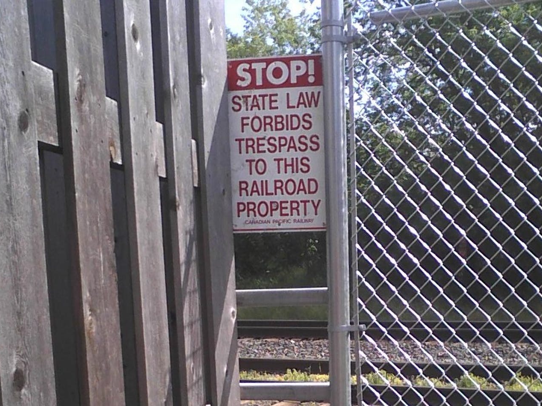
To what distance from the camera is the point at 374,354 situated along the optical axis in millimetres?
6060

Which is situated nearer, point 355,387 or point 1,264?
point 1,264

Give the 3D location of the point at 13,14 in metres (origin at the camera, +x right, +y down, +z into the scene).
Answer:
(-0.55, -0.41, 1.26)

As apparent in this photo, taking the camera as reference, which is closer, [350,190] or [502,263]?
[350,190]

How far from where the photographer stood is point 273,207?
2207 mm

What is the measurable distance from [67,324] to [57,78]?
80 centimetres

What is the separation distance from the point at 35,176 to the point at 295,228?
1087mm

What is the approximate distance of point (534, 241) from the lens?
29.6 feet

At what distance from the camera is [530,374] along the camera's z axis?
515cm

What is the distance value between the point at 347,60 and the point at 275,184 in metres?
0.55

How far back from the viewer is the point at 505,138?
213 cm

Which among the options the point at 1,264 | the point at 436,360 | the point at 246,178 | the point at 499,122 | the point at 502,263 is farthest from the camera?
the point at 502,263

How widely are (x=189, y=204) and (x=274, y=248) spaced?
41.4 feet

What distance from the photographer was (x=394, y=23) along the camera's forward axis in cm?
218

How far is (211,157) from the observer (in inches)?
88.1

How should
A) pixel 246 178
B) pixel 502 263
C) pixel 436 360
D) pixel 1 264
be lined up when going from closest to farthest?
1. pixel 1 264
2. pixel 246 178
3. pixel 436 360
4. pixel 502 263

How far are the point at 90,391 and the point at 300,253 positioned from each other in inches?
517

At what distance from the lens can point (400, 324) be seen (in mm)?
2592

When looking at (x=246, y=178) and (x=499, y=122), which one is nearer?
(x=246, y=178)

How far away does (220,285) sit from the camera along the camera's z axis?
7.58 feet

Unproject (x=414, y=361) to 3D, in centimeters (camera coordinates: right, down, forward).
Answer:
(138, 152, 554)

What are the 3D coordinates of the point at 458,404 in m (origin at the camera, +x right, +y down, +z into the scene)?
(1.54, 1.66, 4.74)

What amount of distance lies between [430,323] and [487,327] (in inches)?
27.5
